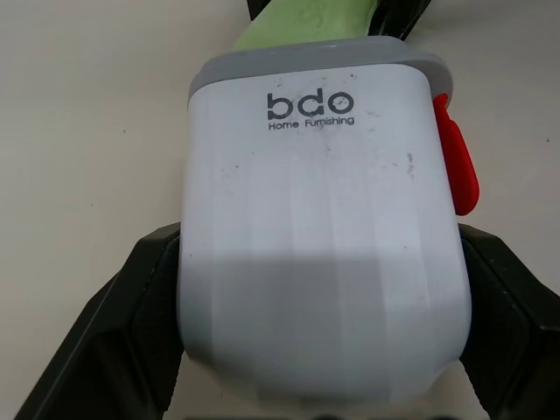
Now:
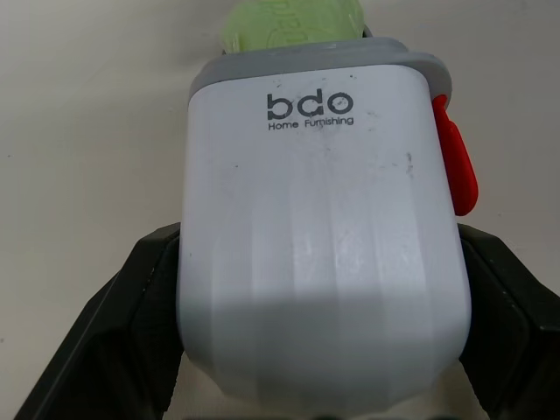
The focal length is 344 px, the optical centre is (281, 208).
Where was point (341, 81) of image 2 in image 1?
moved
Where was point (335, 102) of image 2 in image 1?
moved
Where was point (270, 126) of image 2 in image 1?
moved
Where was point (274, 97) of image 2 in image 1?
moved
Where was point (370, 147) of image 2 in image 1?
moved
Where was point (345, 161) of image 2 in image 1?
moved
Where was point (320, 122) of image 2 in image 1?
moved
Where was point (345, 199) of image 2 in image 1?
moved
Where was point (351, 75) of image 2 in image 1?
moved
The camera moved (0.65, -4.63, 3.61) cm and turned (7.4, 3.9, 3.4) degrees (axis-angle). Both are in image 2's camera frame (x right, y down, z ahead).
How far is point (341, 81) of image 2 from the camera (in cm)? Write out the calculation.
Match in image 1: it moved, so can't triangulate
Depth by eye: about 7.8 cm
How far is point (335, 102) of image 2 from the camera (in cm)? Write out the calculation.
Match in image 1: it moved, so can't triangulate
Depth by eye: about 7.7 cm
